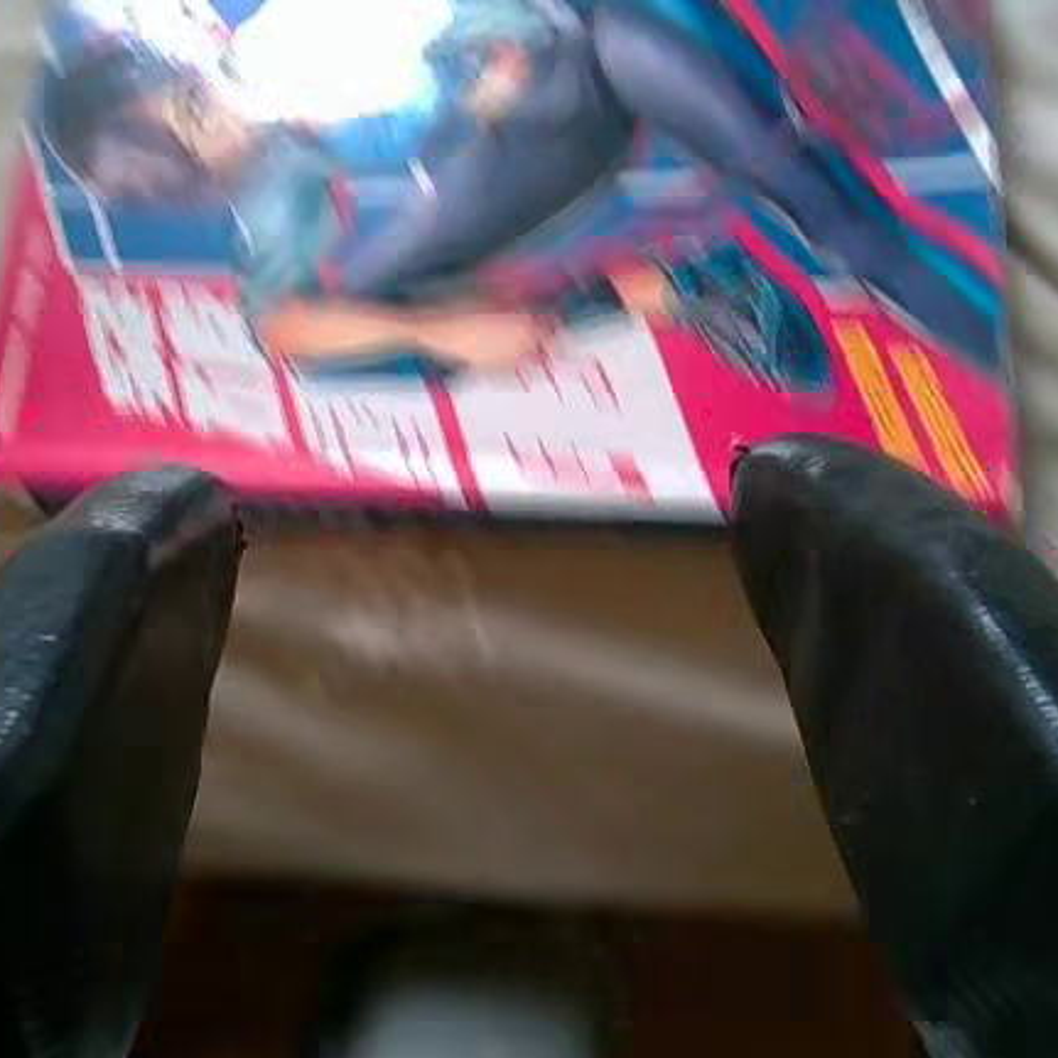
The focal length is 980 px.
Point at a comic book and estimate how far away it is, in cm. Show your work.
Location: (396, 256)
Opposite edges: (1, 262), (1000, 262)
Apparent size = 1000 − 1 = 999 px
Actual size ≈ 20.6 cm
Depth = focal length × actual size / apparent size = 980 × 20.6 / 999 = 20.2 cm
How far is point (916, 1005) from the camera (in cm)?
6.9
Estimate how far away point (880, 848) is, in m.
0.073
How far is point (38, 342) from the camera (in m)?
0.210
